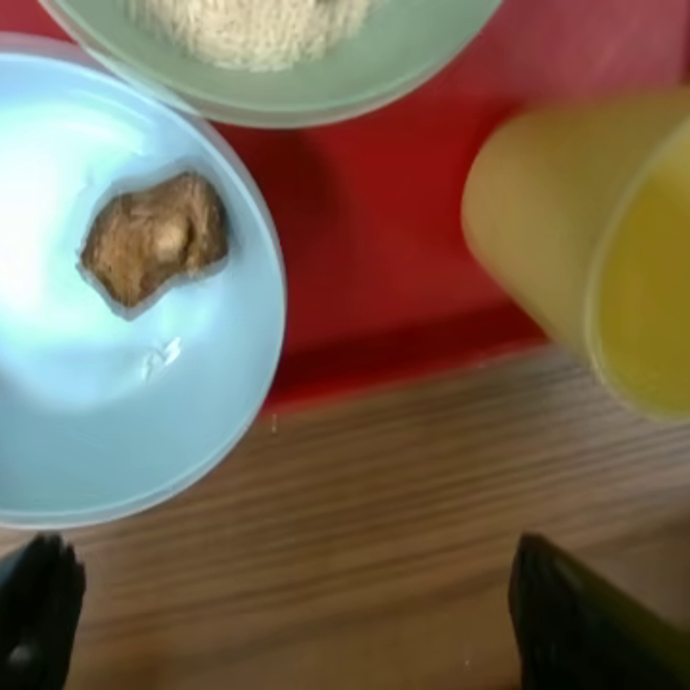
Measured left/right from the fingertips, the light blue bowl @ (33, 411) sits 8.2 cm left.
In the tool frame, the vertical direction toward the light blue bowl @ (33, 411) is down.
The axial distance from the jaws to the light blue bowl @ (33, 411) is 9.6 cm.
